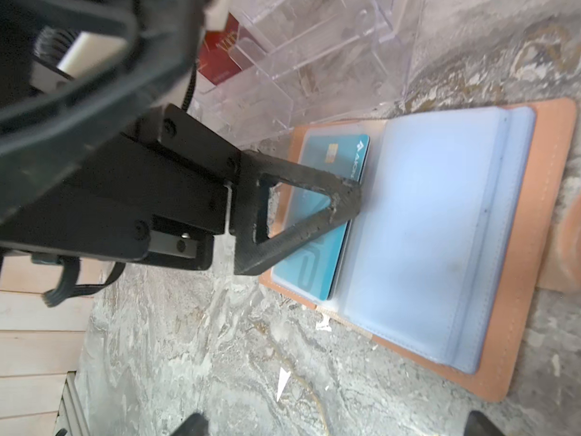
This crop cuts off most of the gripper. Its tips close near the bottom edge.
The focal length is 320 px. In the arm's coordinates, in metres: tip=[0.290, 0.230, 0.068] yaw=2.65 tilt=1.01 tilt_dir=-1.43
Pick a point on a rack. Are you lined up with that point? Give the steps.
Rack: at (329, 23)
Where the gripper would land if lowered straight down: (430, 408)
Offset right in the picture ≈ -0.055 m
Offset up in the picture ≈ 0.234 m
Picture right, in the arm's axes = (cos(yaw), sin(yaw)) = (cos(2.65), sin(2.65)) = (-0.882, 0.472)
Picture up, in the arm's axes = (-sin(yaw), cos(yaw)) = (-0.472, -0.882)
Move = offset right × picture right + offset up × picture up = -0.055 × (-0.882, 0.472) + 0.234 × (-0.472, -0.882) = (-0.062, -0.232) m
Target = tip + move = (0.290, 0.230) + (-0.062, -0.232) = (0.228, -0.002) m
Distance to move = √((-0.062)² + (-0.232)²) = 0.240 m
Lined up (within 0.02 m)? 0.240 ≥ 0.02, so no
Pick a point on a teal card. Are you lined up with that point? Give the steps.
Teal card: at (317, 264)
Where the gripper would land if lowered straight down: (430, 408)
Offset right in the picture ≈ -0.058 m
Offset up in the picture ≈ 0.065 m
Picture right, in the arm's axes = (cos(yaw), sin(yaw)) = (cos(2.65), sin(2.65)) = (-0.882, 0.472)
Picture up, in the arm's axes = (-sin(yaw), cos(yaw)) = (-0.472, -0.882)
Move = offset right × picture right + offset up × picture up = -0.058 × (-0.882, 0.472) + 0.065 × (-0.472, -0.882) = (0.020, -0.085) m
Target = tip + move = (0.290, 0.230) + (0.020, -0.085) = (0.310, 0.145) m
Distance to move = √(0.020² + (-0.085)²) = 0.087 m
Lined up (within 0.02 m)? 0.087 ≥ 0.02, so no
